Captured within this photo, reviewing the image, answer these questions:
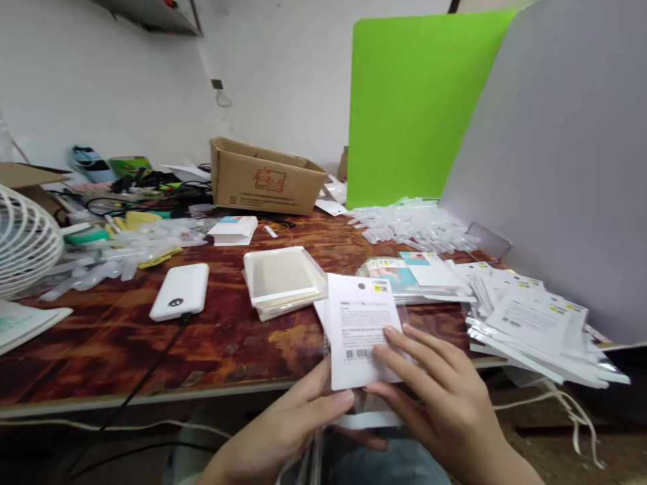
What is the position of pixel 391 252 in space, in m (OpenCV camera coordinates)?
(0.181, 0.035, 0.547)

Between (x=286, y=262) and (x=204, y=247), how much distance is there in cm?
27.3

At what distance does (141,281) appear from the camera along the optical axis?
1.481ft

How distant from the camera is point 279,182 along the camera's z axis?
0.64 metres

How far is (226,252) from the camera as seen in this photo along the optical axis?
545mm

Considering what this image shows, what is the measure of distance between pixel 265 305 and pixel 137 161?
1.27 metres

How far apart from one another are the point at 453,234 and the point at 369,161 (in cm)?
41.0

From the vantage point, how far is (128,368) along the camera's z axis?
11.30 inches

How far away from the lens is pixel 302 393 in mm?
173

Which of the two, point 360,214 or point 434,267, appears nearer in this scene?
point 434,267

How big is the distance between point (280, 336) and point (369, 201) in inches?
25.16

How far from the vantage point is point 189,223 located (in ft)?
2.01

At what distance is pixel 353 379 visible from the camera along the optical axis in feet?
0.59

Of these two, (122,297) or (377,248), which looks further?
(377,248)

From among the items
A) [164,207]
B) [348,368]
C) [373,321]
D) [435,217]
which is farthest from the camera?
[164,207]

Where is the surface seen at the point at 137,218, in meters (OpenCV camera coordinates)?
(-0.480, -0.083, 0.580)

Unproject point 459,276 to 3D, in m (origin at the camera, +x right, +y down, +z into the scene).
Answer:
(0.276, 0.091, 0.409)

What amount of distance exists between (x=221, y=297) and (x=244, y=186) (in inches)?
15.89

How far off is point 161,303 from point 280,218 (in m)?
0.46

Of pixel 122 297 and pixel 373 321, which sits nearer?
pixel 373 321

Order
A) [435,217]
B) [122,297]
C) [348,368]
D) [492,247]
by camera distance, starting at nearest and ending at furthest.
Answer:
[348,368] → [122,297] → [492,247] → [435,217]

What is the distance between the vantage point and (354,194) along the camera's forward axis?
2.483 ft

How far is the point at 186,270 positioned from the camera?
1.445ft
